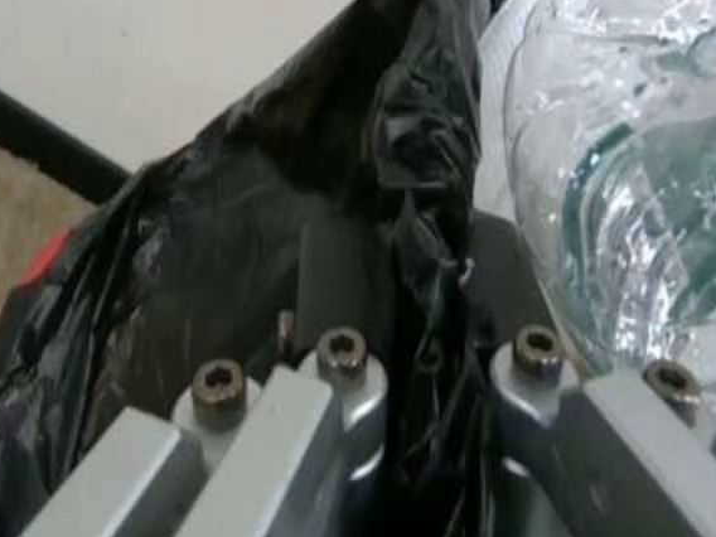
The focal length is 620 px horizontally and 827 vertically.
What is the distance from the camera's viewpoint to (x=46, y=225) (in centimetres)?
62.9

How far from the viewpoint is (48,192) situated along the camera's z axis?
2.125 ft

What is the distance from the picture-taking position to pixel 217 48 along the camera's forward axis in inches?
23.61

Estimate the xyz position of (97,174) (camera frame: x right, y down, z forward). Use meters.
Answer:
(-0.290, -0.078, 0.661)

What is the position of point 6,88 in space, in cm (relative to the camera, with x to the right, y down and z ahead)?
(-36.3, -13.9, 60.4)

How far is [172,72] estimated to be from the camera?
0.61 meters

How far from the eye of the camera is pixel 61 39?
1.907ft

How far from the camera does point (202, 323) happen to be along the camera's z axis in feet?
0.41

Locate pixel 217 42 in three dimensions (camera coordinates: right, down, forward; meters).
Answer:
(-0.143, -0.171, 0.596)

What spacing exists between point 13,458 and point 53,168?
59.3 cm

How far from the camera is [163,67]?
60.6 centimetres

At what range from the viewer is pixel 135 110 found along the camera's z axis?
63.0 cm

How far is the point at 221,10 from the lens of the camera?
0.58 metres
